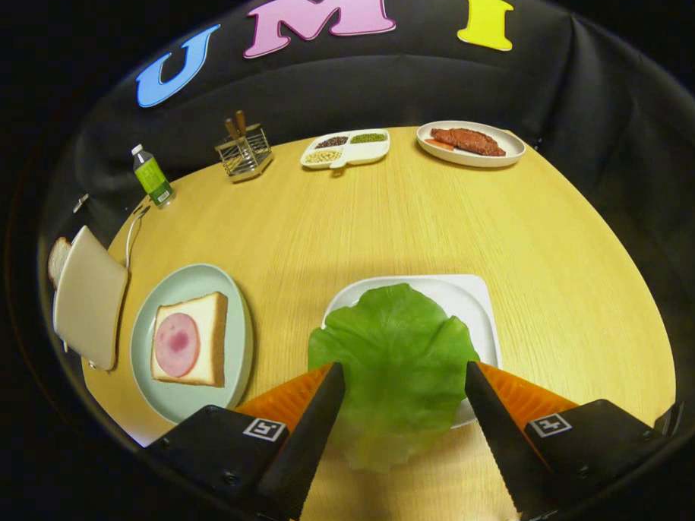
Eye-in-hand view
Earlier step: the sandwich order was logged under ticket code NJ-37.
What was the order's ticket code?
Ticket code NJ-37
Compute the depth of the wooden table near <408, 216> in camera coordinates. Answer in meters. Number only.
0.282
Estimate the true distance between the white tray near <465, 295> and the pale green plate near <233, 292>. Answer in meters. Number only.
0.214
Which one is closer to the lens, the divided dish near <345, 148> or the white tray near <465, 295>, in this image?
white tray
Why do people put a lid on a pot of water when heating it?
A lid traps heat and steam, so the water boils sooner.
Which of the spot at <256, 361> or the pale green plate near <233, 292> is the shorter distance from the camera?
spot at <256, 361>
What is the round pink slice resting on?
The round pink slice is resting on a square slice of bread.
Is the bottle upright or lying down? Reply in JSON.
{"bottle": "upright"}
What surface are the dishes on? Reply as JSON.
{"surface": "light wooden table"}
